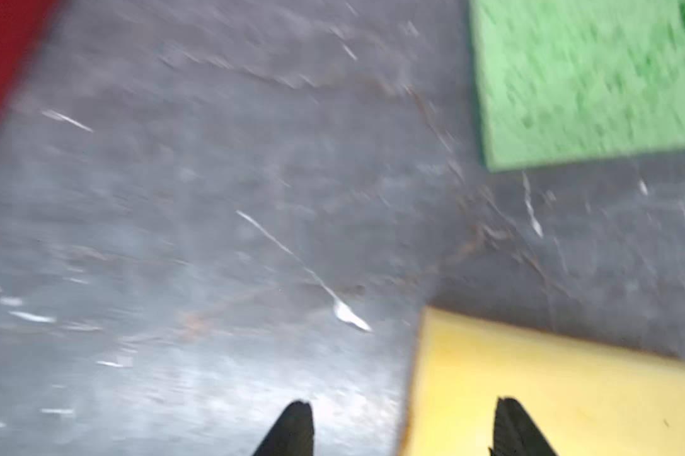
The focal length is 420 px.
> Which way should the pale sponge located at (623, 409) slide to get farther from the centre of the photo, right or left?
Right
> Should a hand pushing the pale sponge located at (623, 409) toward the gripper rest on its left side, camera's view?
No
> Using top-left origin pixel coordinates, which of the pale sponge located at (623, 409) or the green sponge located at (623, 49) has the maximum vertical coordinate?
The pale sponge
